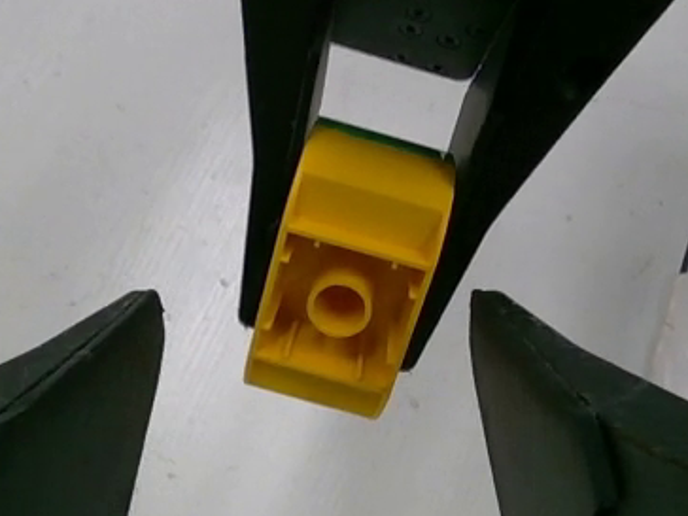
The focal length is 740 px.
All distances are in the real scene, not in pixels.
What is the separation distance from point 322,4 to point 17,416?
89 millimetres

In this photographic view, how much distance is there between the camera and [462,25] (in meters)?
0.171

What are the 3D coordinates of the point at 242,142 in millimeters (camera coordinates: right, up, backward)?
(-61, 70, -446)

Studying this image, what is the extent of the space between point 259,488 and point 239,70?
0.820ft

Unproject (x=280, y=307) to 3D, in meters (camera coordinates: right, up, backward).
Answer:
(-0.014, -0.011, -0.162)

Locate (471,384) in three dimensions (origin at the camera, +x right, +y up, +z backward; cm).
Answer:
(7.0, -7.0, -41.2)

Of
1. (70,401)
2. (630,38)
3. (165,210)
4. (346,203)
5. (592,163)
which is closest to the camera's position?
(70,401)

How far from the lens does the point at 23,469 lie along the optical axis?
0.287ft

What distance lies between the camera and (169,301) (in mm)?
409

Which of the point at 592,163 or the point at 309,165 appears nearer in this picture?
the point at 309,165

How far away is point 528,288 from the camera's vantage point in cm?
43.5

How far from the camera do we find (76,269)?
1.345ft

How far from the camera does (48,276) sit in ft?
1.334

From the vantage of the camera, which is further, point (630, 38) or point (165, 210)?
point (165, 210)

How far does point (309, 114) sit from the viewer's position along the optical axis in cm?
14.9

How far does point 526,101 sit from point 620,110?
1.251 feet

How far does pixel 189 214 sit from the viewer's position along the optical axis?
427 mm

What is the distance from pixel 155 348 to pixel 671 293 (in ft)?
1.229

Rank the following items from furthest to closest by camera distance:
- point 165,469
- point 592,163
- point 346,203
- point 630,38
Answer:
point 592,163 → point 165,469 → point 346,203 → point 630,38

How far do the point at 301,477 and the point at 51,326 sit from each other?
0.156 m

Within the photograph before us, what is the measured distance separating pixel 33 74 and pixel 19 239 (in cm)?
10.8

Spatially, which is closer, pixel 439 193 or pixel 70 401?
pixel 70 401

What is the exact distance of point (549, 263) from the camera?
44.2 centimetres
